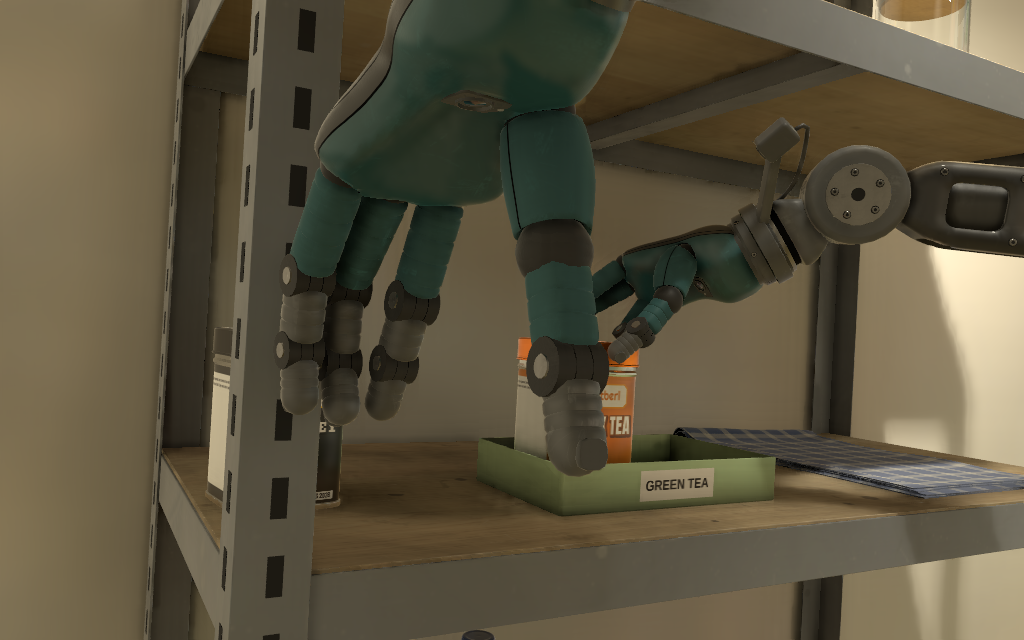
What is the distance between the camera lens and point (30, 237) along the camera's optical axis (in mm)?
686

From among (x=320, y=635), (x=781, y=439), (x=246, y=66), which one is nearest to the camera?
(x=320, y=635)

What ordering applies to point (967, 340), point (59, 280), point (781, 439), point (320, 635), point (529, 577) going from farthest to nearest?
point (967, 340), point (781, 439), point (59, 280), point (529, 577), point (320, 635)

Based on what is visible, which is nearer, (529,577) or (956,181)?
(529,577)

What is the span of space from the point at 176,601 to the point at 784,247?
2.026 feet

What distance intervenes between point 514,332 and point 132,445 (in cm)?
41.0

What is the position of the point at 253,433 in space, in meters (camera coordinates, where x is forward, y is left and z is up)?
(0.381, 0.123, -0.054)

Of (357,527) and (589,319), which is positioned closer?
(589,319)

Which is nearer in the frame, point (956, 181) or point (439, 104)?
point (439, 104)

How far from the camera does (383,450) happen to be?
30.70 inches

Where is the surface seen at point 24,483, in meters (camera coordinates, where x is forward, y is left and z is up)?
(0.687, 0.420, -0.141)

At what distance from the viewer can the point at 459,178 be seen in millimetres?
266

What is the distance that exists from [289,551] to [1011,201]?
512mm

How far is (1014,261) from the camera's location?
1399 mm

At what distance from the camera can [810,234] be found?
0.579 m

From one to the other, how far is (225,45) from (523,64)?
1.966 ft

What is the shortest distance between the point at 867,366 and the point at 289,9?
3.535 feet

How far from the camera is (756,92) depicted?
0.697 metres

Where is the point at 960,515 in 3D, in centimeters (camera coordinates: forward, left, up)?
(65.8, -37.0, -16.1)

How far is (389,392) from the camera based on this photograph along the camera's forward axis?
304mm

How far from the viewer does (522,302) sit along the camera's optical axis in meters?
0.922

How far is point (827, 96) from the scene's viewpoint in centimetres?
76.4

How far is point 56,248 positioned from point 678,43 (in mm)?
559
